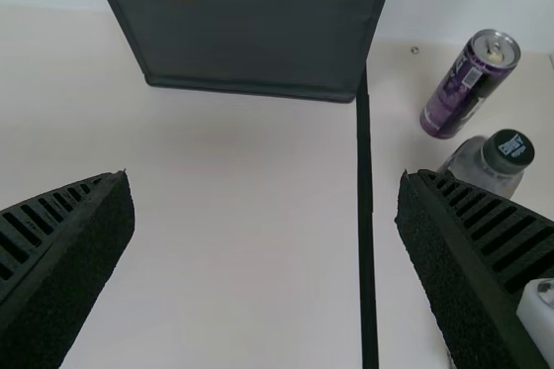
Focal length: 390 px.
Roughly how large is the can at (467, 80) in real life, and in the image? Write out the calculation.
True span: about 15.7 cm
Endpoints: (424, 129), (508, 36)
Span in pixels = sqrt((508 - 424)^2 + (129 - 36)^2) = 125 px
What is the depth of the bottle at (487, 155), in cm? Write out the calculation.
True span: about 6.5 cm
Endpoints: (461, 145), (524, 169)
Span in pixels = sqrt((524 - 461)^2 + (169 - 145)^2) = 67 px
Depth = focal length * true span / span in pixels = 390 * 6.5 / 67 = 37.8 cm
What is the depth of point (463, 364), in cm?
7.3
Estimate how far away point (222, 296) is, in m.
0.422
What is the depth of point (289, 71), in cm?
50.0
